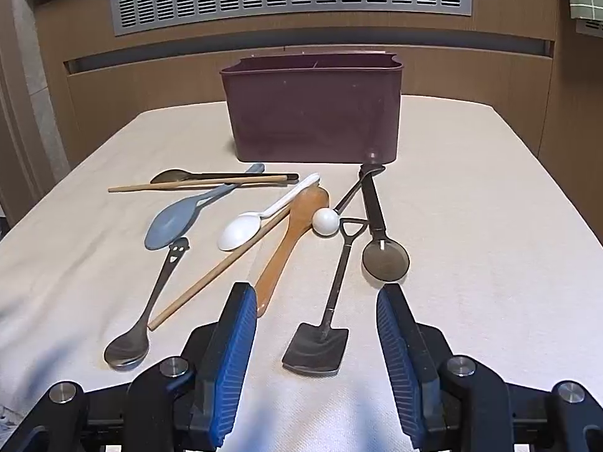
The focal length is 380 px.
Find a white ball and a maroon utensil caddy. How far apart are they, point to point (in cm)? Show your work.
White ball: pixel (326, 223), depth ≈ 30.2 cm
Maroon utensil caddy: pixel (302, 108), depth ≈ 38.2 cm
Gap across the image ≈ 11.2 cm
Depth gap = 38.2 - 30.2 = 8.0 cm
Straight-line distance = √(gap across the image² + depth gap²) = √(11.2² + 8.0²) = 13.8 cm
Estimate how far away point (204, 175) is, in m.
0.396
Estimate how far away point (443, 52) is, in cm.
54.2
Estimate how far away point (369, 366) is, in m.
0.199
